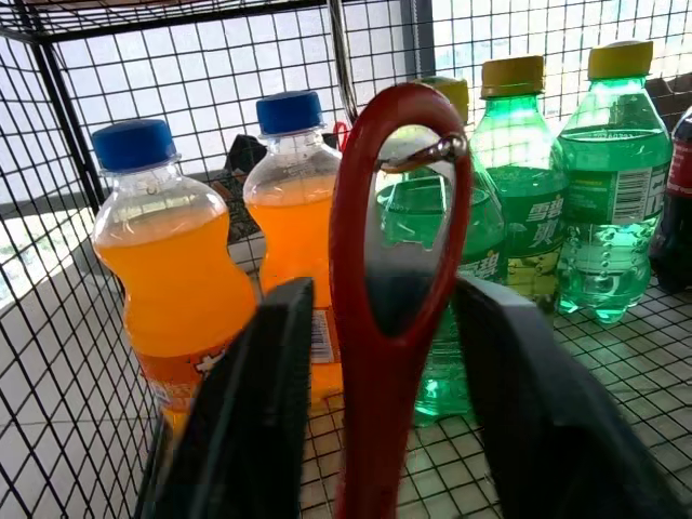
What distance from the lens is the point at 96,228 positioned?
0.572ft

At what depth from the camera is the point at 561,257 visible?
277mm

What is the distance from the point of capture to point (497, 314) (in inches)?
3.20

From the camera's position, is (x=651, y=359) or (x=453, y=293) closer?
(x=453, y=293)

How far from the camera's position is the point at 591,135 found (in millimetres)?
248

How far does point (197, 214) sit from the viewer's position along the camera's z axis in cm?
17.9

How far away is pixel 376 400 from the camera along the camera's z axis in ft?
0.282

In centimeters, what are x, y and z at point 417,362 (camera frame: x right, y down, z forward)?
(1.4, 2.1, 8.7)

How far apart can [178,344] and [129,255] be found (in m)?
0.044

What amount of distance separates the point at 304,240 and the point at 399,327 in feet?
0.385

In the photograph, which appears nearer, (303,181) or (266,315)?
(266,315)

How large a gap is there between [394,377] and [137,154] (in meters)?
0.142

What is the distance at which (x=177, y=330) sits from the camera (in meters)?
0.184

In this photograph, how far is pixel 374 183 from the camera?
7.9 cm

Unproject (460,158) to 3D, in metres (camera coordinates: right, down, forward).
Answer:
(0.024, -0.022, 0.092)

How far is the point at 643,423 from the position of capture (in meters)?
0.201

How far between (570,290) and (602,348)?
43 millimetres

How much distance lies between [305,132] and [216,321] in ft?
0.317

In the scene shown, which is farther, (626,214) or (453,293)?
(626,214)

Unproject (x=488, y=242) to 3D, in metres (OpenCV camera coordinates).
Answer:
(0.061, -0.007, 0.184)

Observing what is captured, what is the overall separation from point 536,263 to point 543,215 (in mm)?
28
